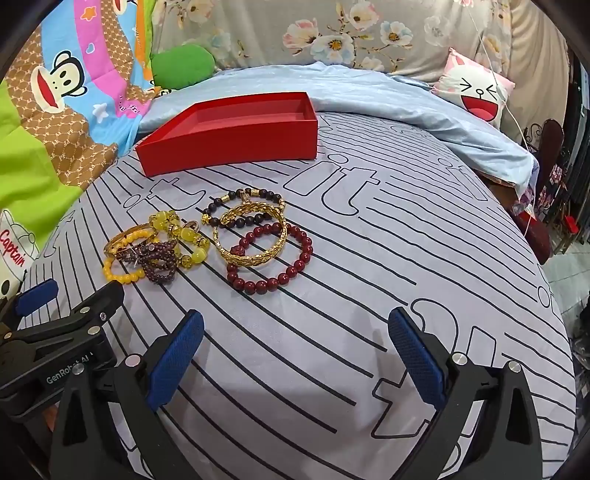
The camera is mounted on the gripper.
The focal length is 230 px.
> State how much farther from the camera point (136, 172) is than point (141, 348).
Approx. 16.6 cm.
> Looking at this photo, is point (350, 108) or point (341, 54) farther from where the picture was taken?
Point (341, 54).
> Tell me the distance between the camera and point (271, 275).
Approx. 15.6 cm.
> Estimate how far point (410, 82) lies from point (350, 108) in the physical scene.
Approx. 82.6 cm.
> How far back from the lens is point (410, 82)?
Approx. 81.8 cm.
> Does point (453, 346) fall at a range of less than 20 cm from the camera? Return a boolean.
True
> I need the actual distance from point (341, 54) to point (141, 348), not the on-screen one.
Approx. 132.3 cm.
